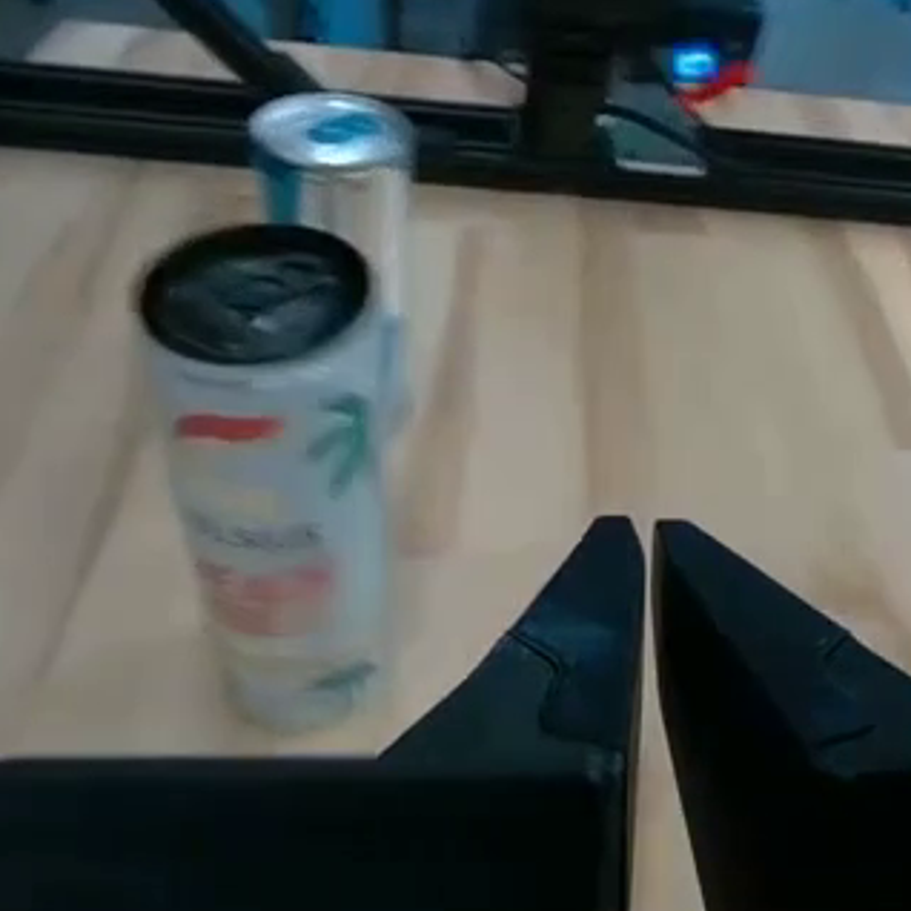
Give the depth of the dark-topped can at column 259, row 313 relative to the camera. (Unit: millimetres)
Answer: 211
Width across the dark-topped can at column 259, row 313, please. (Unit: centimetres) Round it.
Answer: 5
